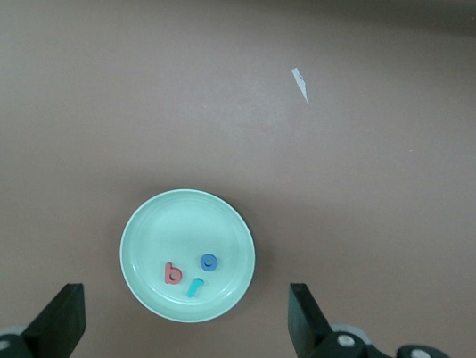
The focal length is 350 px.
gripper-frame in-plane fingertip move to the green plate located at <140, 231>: Left 3.8in, down 3.1in.
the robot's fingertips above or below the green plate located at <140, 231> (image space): Below.
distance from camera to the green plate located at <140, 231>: 20.7in.
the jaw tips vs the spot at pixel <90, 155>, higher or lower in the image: Lower.
